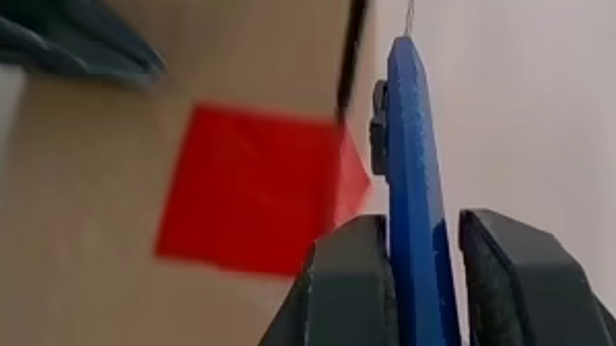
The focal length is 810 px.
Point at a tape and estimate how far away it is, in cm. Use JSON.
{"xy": [254, 188], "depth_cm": 20.9}
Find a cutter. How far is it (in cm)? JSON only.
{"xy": [421, 237], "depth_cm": 8.5}
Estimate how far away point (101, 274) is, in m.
0.202
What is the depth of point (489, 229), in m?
0.085
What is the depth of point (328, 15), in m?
0.225
